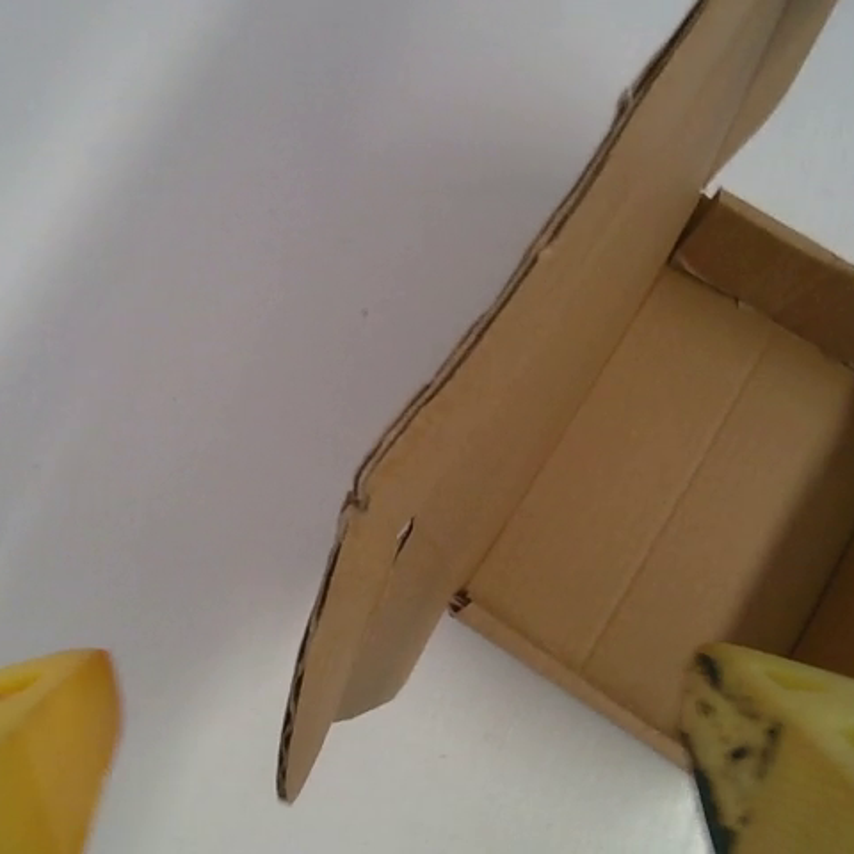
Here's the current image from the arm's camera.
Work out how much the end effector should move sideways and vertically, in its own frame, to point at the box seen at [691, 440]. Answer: 9.9 centimetres right; 3.8 centimetres down
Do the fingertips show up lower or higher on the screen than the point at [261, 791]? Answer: higher
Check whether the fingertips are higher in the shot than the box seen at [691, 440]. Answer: no
